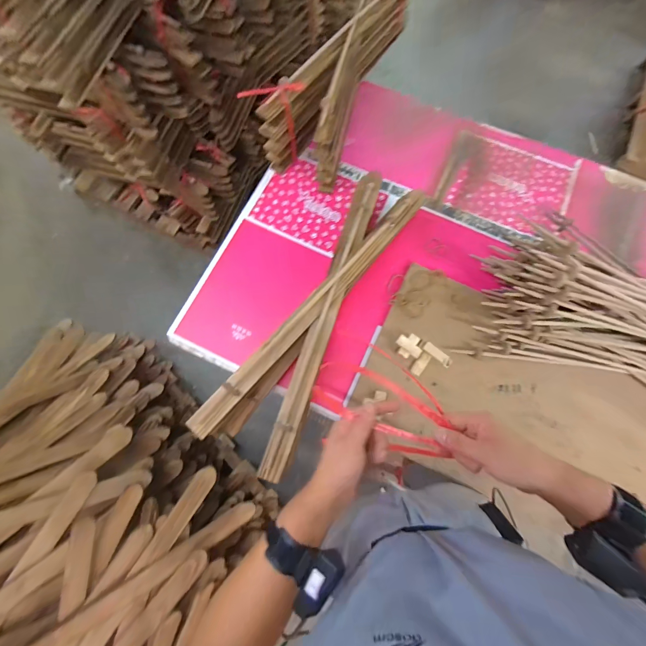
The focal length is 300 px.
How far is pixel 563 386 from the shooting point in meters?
0.792

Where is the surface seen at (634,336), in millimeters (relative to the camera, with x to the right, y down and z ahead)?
(731, 31, 702)

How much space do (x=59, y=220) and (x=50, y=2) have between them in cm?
108.4

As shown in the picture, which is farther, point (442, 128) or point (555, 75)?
point (555, 75)

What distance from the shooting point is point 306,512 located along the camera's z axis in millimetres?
364

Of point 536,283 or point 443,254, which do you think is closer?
point 536,283

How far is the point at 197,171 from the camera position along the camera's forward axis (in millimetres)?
1151

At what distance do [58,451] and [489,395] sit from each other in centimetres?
120.0

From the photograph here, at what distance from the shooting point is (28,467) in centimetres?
81.9

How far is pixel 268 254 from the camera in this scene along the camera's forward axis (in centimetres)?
96.7

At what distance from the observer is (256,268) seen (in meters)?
0.962

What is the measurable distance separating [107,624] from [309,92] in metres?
1.405

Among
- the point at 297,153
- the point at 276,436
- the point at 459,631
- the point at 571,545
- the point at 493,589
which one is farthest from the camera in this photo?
the point at 297,153

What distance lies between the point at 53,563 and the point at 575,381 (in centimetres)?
138.5

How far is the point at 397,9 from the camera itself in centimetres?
91.8

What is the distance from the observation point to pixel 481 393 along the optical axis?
780mm

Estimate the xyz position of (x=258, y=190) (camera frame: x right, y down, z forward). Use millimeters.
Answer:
(-200, -412, 927)

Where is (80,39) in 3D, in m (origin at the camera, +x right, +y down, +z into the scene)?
(-0.546, -0.639, 0.675)

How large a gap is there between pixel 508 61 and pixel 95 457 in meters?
2.299

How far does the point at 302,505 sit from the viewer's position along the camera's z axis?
0.368 m

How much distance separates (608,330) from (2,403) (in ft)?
5.685

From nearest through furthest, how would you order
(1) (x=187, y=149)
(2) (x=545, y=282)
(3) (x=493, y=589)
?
1. (3) (x=493, y=589)
2. (2) (x=545, y=282)
3. (1) (x=187, y=149)

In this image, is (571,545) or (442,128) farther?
(442,128)
